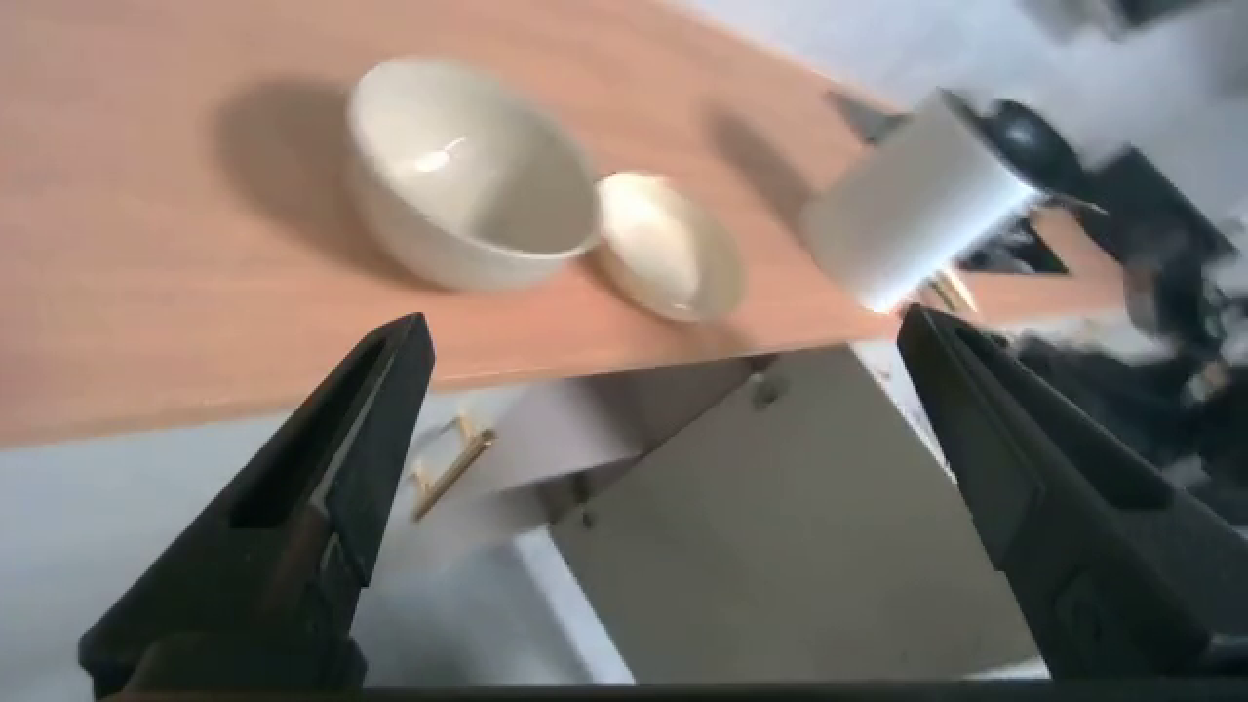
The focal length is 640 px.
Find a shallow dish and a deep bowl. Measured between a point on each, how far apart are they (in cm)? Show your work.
Shallow dish: at (669, 246), depth ~ 53.1 cm
Deep bowl: at (468, 166), depth ~ 39.7 cm
Difference in the image plane ~ 13.9 cm
Depth difference = 53.1 - 39.7 = 13.4 cm
Straight-line distance = sqrt(difference in the image plane**2 + depth difference**2) = sqrt(13.9**2 + 13.4**2) = 19.3 cm
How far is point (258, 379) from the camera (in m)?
0.26
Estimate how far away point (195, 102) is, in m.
0.33
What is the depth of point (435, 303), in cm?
34.1
